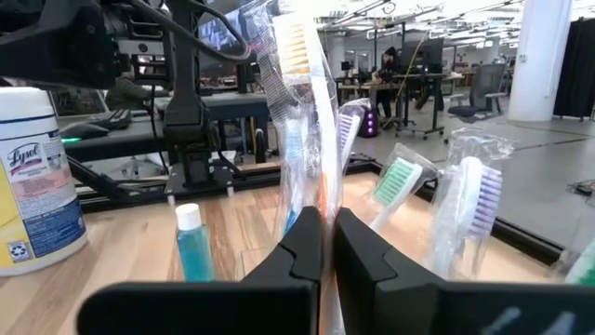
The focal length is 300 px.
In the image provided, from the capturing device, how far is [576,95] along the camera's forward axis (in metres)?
5.005

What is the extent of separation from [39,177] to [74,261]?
0.114 m

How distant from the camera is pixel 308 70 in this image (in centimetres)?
12.0

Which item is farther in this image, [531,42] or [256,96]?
[531,42]

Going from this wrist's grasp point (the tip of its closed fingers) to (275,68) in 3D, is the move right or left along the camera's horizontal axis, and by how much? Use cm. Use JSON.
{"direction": "left", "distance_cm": 1.9}

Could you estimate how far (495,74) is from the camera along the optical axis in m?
4.044

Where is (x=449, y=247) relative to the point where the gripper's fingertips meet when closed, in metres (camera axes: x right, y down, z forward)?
(0.047, 0.011, 0.004)

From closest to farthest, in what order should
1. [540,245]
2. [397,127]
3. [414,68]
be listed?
[540,245] → [414,68] → [397,127]

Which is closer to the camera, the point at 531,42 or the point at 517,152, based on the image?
the point at 517,152

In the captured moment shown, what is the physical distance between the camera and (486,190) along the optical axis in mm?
112

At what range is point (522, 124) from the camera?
519.0 cm

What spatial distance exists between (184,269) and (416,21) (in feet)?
20.668

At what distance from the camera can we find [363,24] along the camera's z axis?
556.2 centimetres

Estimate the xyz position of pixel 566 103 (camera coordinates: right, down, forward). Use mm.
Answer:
(4631, -1112, 5104)

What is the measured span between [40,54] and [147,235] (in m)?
0.313

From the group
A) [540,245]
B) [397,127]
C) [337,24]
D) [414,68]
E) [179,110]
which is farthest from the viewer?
[337,24]

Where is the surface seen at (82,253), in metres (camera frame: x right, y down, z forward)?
(-0.285, 0.113, 0.395)

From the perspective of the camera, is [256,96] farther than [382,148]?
No

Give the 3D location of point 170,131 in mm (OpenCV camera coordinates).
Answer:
(-219, -64, 522)

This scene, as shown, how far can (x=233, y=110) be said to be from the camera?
103.0 centimetres

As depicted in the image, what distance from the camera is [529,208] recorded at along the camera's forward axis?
7.914 feet

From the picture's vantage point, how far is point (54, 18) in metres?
0.191

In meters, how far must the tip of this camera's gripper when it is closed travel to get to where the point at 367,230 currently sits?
0.026

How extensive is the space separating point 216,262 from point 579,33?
6846 mm

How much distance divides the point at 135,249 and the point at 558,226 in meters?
2.738

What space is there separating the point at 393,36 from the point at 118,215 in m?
5.954

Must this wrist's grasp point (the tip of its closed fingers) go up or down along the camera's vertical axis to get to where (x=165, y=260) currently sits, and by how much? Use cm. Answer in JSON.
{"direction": "down", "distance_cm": 9.6}
